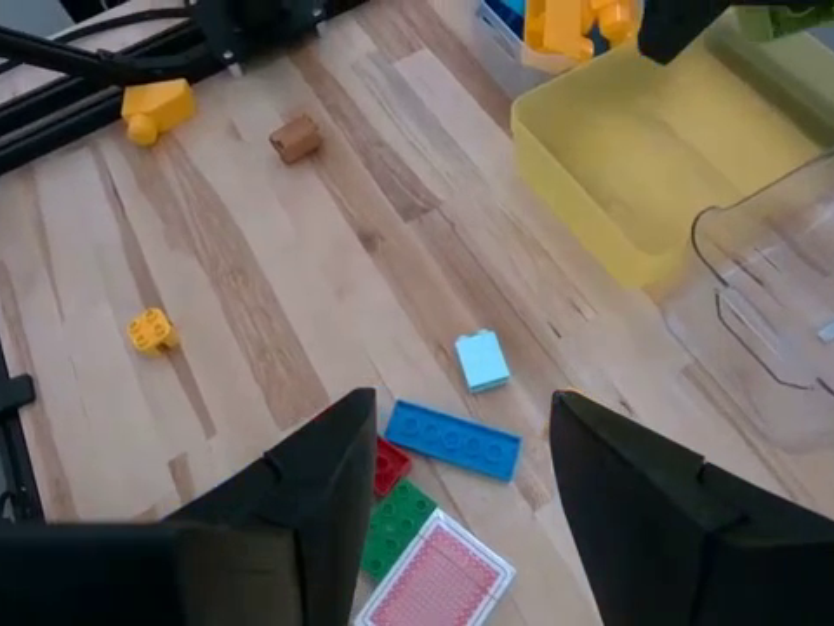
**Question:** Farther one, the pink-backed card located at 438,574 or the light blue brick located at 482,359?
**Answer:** light blue brick

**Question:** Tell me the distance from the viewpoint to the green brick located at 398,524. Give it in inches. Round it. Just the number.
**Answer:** 15

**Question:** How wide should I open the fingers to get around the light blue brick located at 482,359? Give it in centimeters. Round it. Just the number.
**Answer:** 3

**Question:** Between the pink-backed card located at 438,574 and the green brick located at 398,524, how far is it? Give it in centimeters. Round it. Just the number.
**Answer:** 4

